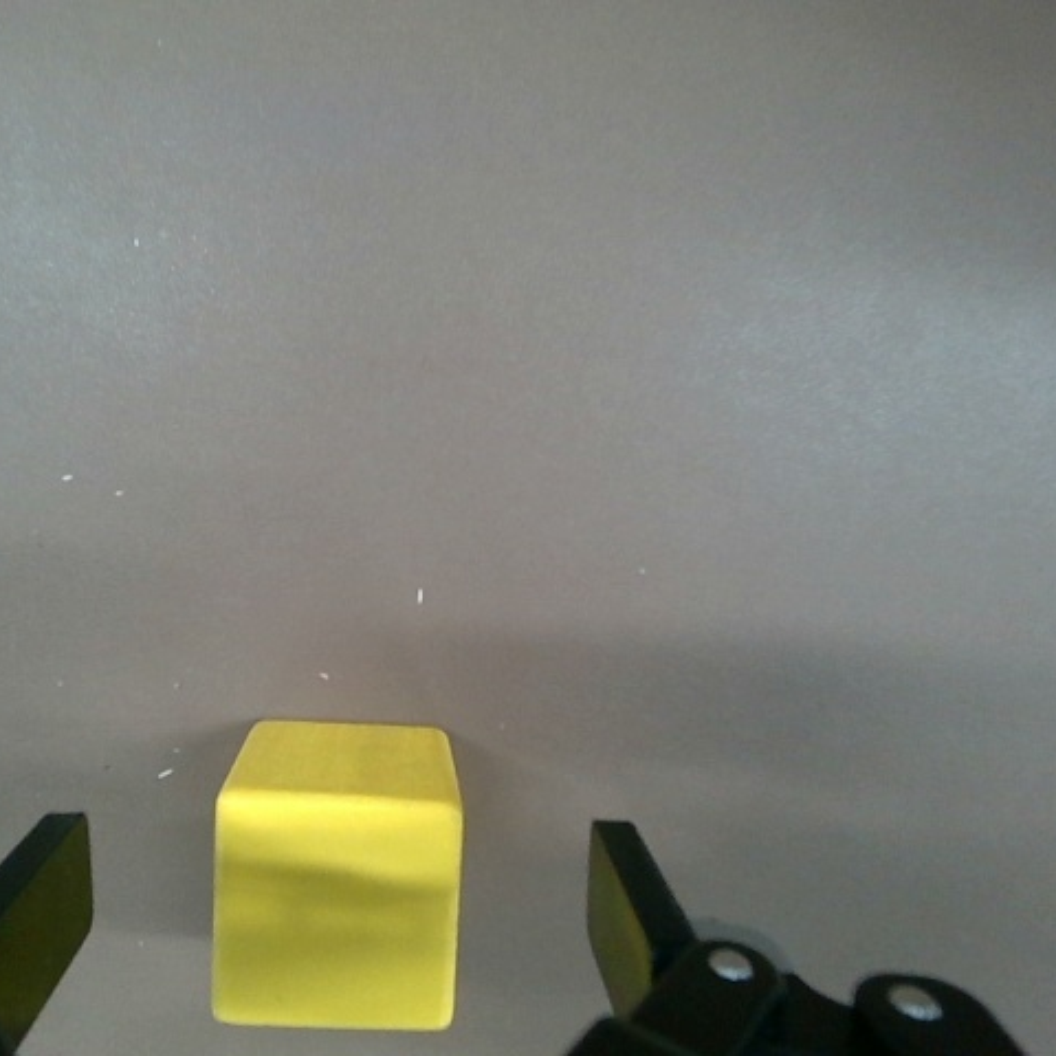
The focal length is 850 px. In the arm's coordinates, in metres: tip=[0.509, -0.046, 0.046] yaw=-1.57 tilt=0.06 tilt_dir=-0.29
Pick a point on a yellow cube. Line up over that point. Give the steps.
Yellow cube: at (337, 878)
Spot straight below the gripper: (347, 838)
Error right in the image ≈ -0.002 m
Error up in the image ≈ -0.008 m
Image right, in the arm's axes = (cos(yaw), sin(yaw)) = (cos(-1.57), sin(-1.57)) = (0.001, -1.000)
Image up, in the arm's axes = (-sin(yaw), cos(yaw)) = (1.000, 0.001)
Move = error right × image right + error up × image up = -0.002 × (0.001, -1.000) + (-0.008) × (1.000, 0.001) = (-0.008, 0.002) m
New position = tip + move = (0.509, -0.046) + (-0.008, 0.002) = (0.501, -0.044) m
Distance to move = √((-0.008)² + 0.002²) = 0.008 m
Lined up already (within 0.02 m)? 0.008 < 0.02, so yes
